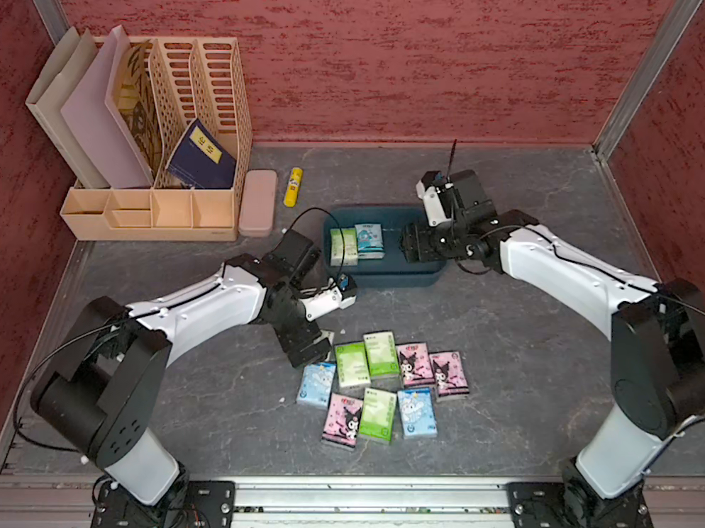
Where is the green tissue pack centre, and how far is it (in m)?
(381, 348), 0.886 m
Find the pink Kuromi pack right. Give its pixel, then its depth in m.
(448, 368), 0.868 m
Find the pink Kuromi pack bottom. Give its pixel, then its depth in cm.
(343, 414), 81.8 cm
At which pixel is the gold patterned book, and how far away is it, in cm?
(137, 103), 103.1 cm
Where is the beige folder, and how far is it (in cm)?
(66, 67), 93.1 cm
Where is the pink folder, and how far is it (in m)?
(110, 151), 0.988 m
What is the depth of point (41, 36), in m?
0.982
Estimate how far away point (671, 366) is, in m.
0.474
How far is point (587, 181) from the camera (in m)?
1.198
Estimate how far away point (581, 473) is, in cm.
65.9
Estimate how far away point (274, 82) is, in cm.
113.5
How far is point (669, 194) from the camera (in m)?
1.039
